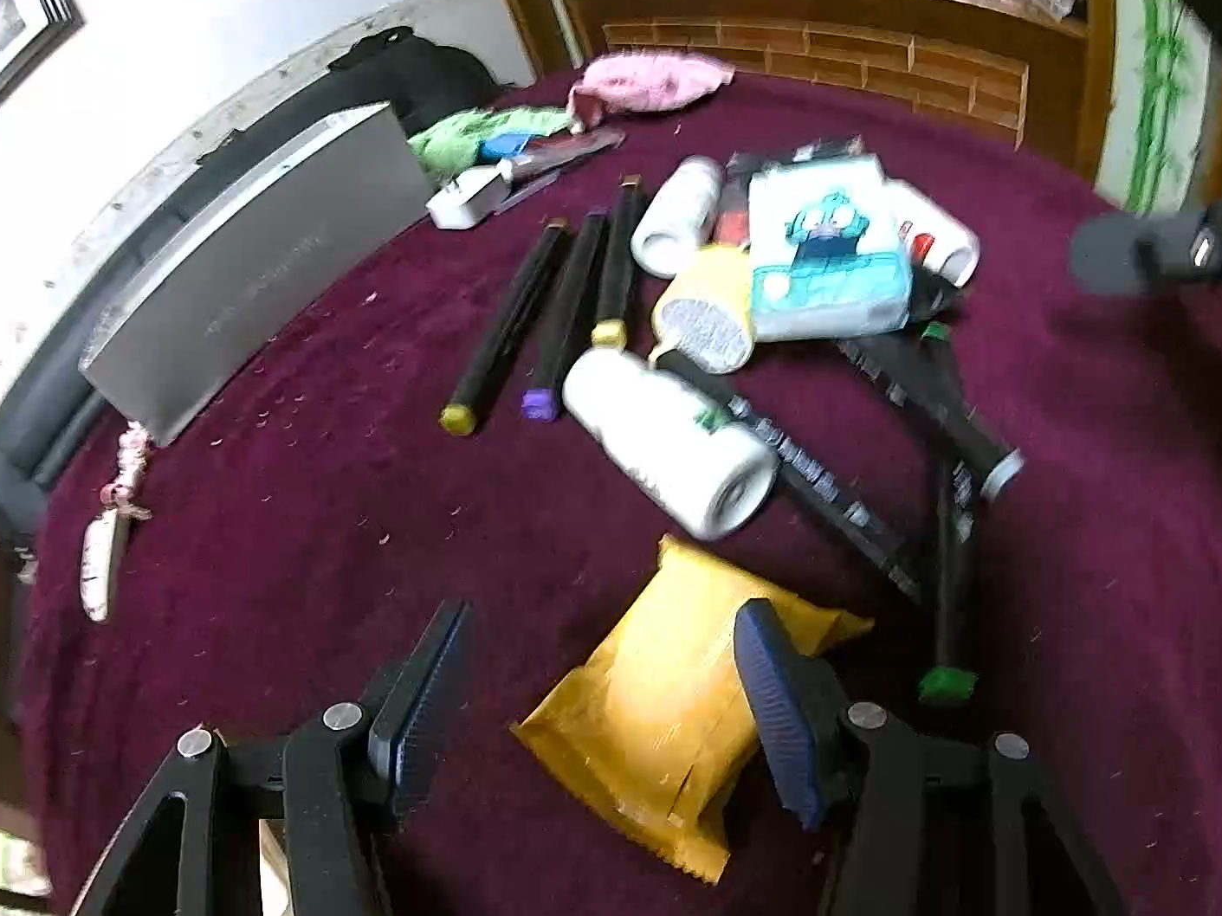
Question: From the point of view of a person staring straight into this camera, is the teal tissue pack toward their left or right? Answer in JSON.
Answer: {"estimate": "left"}

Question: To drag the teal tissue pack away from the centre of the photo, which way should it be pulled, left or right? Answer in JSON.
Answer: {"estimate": "right"}

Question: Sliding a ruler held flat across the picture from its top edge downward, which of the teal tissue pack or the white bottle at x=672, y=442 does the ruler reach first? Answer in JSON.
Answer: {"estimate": "the teal tissue pack"}

